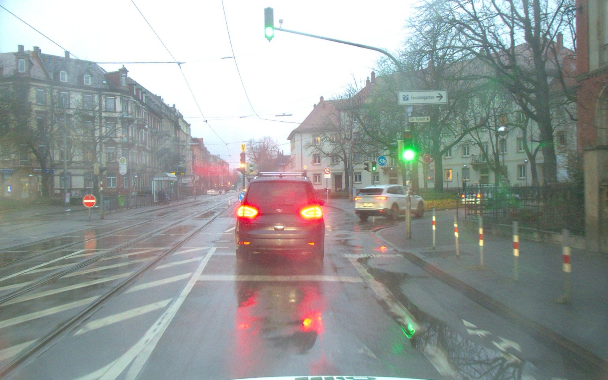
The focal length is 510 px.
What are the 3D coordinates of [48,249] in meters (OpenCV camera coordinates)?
(-12.88, 2.97, 25.31)

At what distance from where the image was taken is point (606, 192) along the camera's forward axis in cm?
1013

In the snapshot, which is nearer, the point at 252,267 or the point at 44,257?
the point at 252,267

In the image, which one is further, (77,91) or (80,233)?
(77,91)

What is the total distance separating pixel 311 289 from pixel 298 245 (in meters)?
1.81

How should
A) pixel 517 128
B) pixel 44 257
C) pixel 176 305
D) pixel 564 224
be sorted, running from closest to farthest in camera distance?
pixel 176 305
pixel 564 224
pixel 44 257
pixel 517 128

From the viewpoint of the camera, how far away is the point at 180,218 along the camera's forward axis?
26543 mm

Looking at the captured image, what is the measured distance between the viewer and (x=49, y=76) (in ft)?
235

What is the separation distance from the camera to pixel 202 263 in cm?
1010

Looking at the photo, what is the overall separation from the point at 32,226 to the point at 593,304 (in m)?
25.3

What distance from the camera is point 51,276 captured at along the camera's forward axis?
992 inches

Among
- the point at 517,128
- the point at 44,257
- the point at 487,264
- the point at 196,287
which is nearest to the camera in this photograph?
the point at 196,287

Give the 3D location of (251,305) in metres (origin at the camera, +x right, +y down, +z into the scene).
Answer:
(-1.07, 2.10, 9.52)

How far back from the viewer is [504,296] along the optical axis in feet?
23.1

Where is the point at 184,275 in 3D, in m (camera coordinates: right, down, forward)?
(-2.16, 1.47, 8.86)

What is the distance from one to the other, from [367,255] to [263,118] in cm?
1706

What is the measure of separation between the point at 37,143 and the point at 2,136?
7.85m

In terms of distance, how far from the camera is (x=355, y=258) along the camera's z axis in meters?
11.5

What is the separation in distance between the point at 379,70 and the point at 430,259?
6681 millimetres

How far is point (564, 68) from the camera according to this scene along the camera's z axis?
110 ft

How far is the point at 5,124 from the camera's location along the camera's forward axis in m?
35.1

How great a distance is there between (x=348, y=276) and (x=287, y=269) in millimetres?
1223

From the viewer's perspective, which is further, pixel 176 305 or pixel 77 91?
pixel 77 91
